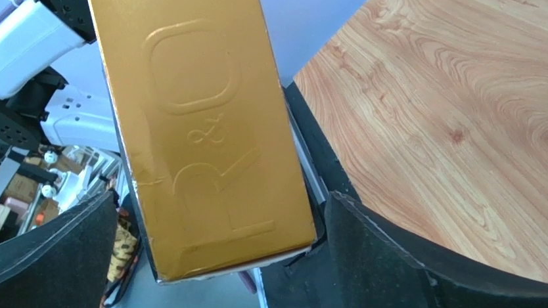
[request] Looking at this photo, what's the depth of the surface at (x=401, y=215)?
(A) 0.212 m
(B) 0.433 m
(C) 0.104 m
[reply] B
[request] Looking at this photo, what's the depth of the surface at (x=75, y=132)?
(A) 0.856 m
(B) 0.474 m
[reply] B
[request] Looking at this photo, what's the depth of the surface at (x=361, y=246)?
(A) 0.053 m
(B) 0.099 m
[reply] B
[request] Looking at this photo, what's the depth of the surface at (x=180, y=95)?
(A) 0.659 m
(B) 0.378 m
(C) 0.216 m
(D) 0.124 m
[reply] D
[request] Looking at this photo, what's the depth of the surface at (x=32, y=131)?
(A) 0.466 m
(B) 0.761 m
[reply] A
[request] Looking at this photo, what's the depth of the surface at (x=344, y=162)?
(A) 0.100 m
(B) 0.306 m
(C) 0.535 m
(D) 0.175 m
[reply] C
